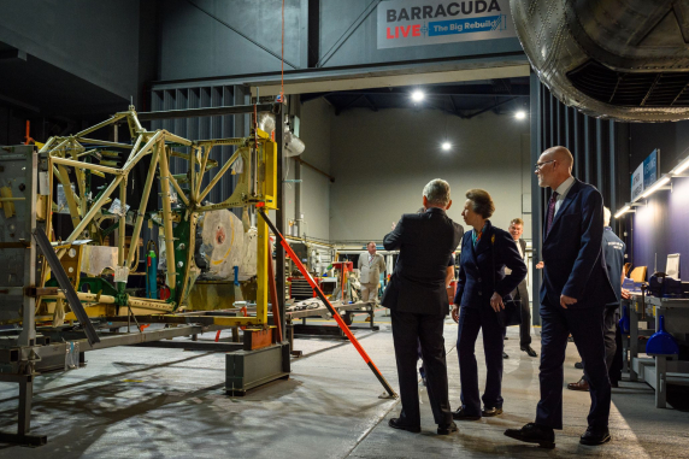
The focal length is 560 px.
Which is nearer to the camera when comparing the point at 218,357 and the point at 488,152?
the point at 218,357

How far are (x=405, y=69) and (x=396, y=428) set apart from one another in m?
8.36

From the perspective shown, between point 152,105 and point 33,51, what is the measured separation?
3.15 m

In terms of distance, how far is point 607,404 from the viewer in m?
3.40

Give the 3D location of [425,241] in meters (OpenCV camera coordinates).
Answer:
(0.54, 0.08, 3.67)

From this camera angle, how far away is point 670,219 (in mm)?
6986

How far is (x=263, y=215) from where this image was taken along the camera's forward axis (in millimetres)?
5404

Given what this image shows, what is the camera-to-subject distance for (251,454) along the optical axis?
3.17m

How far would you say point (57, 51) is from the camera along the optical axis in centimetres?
941

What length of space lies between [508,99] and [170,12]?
13727 millimetres

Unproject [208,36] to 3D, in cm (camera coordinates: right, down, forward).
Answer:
(-292, -416, 1188)

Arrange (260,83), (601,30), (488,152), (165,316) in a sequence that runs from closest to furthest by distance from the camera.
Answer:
(601,30) < (165,316) < (260,83) < (488,152)

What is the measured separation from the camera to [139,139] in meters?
5.71

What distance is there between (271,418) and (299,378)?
158 cm

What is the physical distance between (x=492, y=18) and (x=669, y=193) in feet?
15.9

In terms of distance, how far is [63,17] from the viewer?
31.4ft

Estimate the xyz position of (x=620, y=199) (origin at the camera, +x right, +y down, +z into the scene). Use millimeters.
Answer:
(4437, -485, 8957)

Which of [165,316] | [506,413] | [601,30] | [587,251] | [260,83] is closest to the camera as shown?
[601,30]

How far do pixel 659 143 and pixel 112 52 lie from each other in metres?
9.89

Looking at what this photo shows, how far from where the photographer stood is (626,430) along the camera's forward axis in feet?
12.4

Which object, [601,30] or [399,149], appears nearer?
[601,30]

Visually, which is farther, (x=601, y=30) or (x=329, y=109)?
(x=329, y=109)

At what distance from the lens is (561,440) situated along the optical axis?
3.52m
